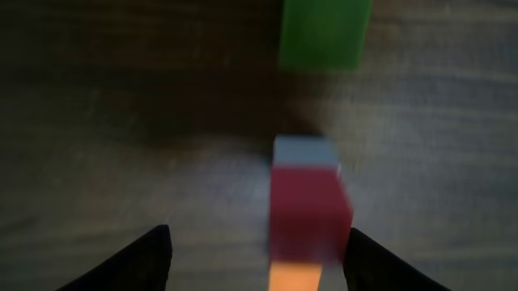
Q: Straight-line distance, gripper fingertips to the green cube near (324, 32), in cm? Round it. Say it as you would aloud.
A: Eight centimetres
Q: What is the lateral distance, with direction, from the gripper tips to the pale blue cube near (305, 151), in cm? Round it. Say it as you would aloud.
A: Right two centimetres
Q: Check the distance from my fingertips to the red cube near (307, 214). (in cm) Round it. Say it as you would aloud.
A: Three centimetres
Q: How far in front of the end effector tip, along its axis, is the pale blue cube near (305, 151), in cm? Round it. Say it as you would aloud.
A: Three centimetres
